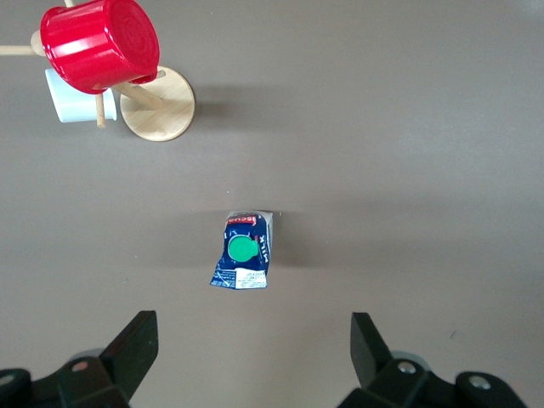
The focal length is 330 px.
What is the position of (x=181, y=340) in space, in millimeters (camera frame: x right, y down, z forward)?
(-177, 253, 624)

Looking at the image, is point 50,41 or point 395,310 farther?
point 395,310

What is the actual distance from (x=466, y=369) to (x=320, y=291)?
331 millimetres

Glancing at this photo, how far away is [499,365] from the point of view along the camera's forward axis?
635 mm

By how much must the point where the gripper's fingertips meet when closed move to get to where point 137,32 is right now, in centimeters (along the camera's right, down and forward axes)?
(-11.3, -21.9, 12.8)

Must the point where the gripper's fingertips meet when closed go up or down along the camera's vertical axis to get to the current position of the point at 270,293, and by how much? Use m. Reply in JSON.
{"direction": "down", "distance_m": 0.098}

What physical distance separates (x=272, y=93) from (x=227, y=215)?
22.8 centimetres

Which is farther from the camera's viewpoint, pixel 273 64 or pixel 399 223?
pixel 399 223

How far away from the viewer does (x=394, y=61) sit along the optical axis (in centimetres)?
56.0

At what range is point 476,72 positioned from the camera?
1.851 feet

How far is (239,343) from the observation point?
626 mm

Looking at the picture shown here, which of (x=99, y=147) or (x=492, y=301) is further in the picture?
(x=492, y=301)

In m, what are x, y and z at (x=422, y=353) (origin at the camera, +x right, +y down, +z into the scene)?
(0.286, 0.281, 0.631)

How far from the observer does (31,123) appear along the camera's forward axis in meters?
0.567

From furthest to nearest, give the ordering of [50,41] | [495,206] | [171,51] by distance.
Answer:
1. [495,206]
2. [171,51]
3. [50,41]

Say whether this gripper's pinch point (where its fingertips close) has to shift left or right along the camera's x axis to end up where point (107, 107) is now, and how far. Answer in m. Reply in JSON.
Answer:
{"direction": "left", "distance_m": 0.206}

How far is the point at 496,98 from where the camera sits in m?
0.570

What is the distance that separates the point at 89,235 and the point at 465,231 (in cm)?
68.6

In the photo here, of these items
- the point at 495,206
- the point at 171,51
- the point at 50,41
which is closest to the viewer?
the point at 50,41

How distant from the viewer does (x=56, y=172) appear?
0.579 m

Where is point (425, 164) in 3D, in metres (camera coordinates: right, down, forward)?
(0.268, -0.077, 0.584)

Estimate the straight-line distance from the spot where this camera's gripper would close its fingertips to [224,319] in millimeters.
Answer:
485

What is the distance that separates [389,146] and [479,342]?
419 millimetres

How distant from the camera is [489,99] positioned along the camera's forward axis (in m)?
0.570

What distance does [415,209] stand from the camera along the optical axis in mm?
594

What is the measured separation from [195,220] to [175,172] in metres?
0.093

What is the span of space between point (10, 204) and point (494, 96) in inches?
34.52
